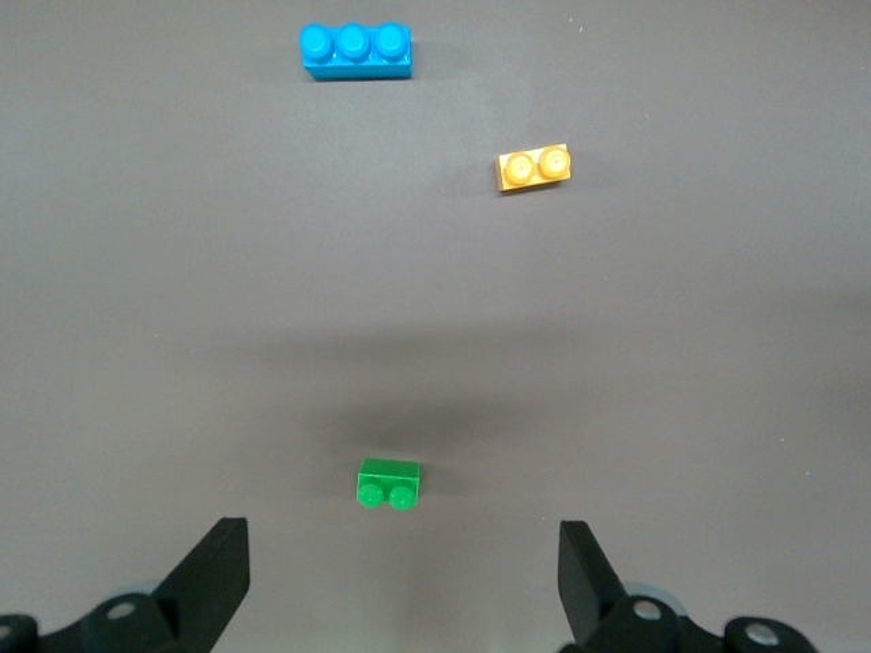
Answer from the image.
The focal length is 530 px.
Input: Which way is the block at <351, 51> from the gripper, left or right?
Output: left
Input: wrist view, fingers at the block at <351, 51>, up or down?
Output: up
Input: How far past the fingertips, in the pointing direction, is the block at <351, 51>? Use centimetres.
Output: 30.8
